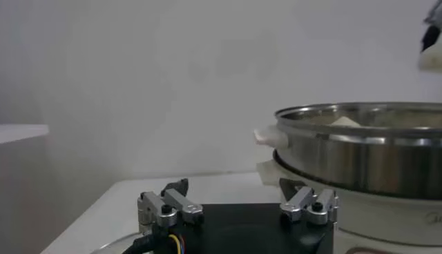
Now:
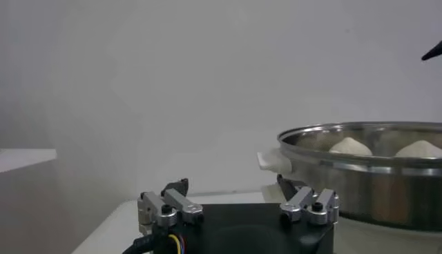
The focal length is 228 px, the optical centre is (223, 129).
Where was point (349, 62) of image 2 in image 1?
[347, 45]
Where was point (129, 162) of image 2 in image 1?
[124, 142]
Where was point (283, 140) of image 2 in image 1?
[280, 116]
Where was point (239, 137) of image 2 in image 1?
[235, 118]
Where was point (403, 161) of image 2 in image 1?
[396, 131]
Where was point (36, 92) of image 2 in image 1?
[27, 68]
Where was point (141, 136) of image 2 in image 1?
[137, 116]
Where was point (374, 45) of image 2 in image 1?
[373, 28]
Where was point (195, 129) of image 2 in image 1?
[191, 109]
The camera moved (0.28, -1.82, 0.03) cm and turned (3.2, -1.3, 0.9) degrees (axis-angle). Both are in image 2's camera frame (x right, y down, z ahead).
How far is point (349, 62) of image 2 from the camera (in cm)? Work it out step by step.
In image 1: (347, 45)
Lens distortion: small
Without the rotation = (347, 45) rotated by (-3.2, 1.3, -0.9) degrees = (350, 56)
Shift in y = 56 - 62 = -6 px, too small to triangulate
Depth by eye ~ 65.0 cm
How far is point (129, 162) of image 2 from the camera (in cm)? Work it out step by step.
In image 1: (124, 142)
Lens distortion: small
Without the rotation = (124, 142) rotated by (-3.2, 1.3, -0.9) degrees = (130, 156)
Shift in y = 156 - 162 = -6 px, too small to triangulate
Depth by eye ~ 69.2 cm
